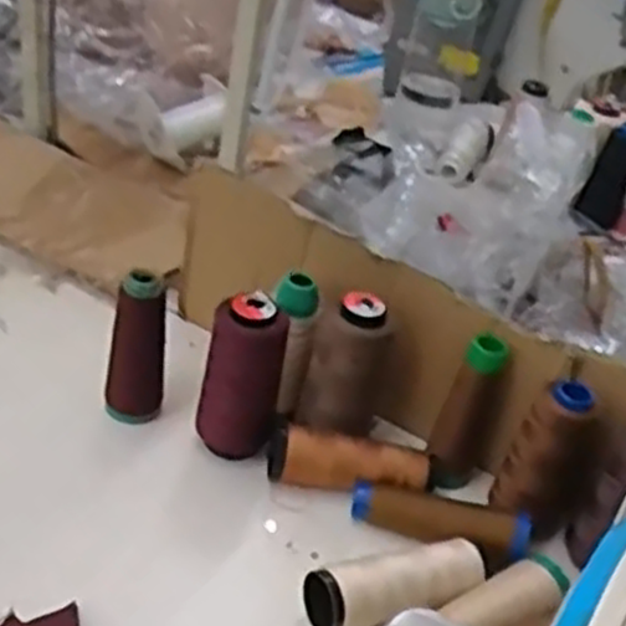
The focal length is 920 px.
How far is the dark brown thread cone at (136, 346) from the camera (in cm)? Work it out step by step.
Edge pixels: (138, 268), (133, 423)
Real size ~ 10.4 cm
Apparent size = sqrt((138 - 133)**2 + (423 - 268)**2) = 155 px
Depth = focal length * real size / apparent size = 920 * 10.4 / 155 = 61.7 cm
